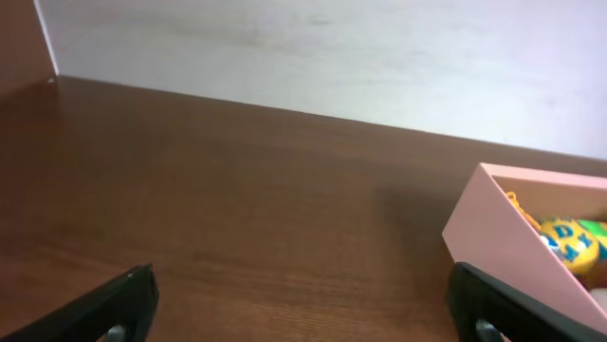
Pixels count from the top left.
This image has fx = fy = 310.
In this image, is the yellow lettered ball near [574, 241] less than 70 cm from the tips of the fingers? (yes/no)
Yes
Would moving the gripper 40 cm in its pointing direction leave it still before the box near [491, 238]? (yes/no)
No
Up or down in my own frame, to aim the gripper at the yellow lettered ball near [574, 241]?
Down
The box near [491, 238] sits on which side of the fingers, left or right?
Right
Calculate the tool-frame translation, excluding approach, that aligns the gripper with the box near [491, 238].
Right by 17.5 cm, then down by 11.0 cm
